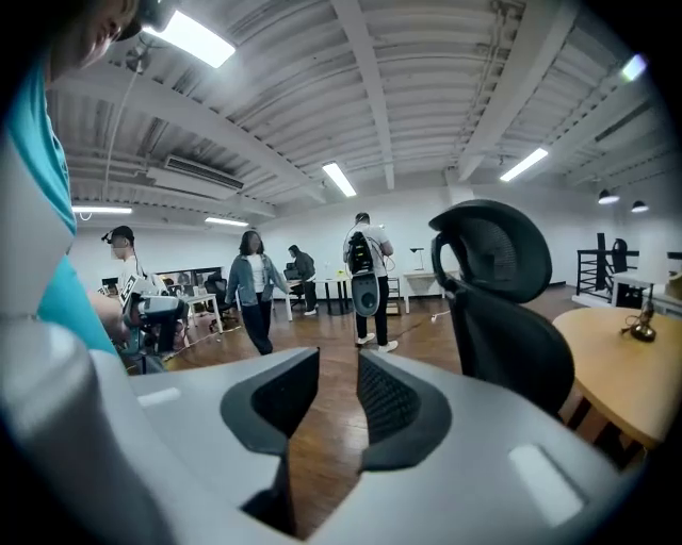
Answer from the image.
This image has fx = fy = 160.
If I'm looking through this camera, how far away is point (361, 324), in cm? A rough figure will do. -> 171 centimetres
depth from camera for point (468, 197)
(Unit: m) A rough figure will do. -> 2.69 metres
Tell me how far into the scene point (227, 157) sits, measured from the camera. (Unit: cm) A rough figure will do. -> 182 centimetres
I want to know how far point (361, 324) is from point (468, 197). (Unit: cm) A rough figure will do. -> 339 centimetres
